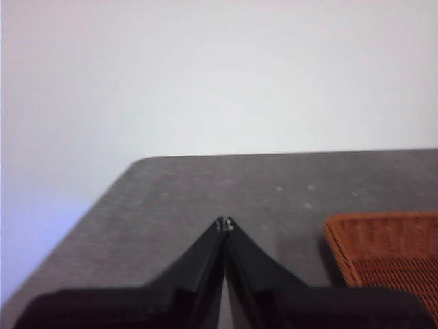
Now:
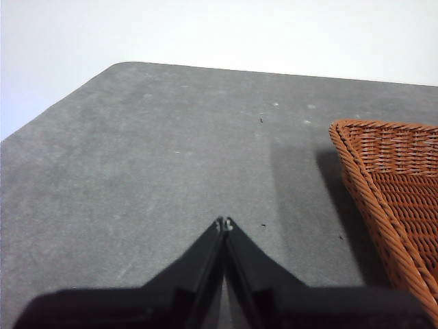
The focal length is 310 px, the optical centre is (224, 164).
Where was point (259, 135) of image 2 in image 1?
[265, 226]
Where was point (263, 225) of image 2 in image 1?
hidden
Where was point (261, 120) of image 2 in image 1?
[265, 209]
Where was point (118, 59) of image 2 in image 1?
[136, 157]
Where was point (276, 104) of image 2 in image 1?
[279, 189]
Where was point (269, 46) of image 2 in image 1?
[267, 132]
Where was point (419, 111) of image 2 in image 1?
[413, 181]
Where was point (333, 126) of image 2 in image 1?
[326, 224]
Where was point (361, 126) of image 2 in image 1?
[352, 220]
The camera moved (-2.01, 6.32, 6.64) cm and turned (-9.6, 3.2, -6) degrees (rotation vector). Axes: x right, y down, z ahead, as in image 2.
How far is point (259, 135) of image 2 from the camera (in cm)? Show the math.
In image 1: (265, 226)
Lens distortion: small
Corrected for the turn = (265, 226) rotated by (9.6, -3.2, 6) degrees = (243, 176)
Parallax in y = 176 - 135 = 41 px
Pixels from centre = 176 - 164 = 12 px
Depth = (focal length * move down - pixels from centre * move ahead) / parallax = (310 * 6.32 - 12 * 6.64) / 41 = (1959.2 - 79.68) / 41 = 1879.52 / 41 = 45.8 cm
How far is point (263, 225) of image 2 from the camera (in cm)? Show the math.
In image 1: hidden, so can't triangulate
Estimated depth ≈ 30.3 cm
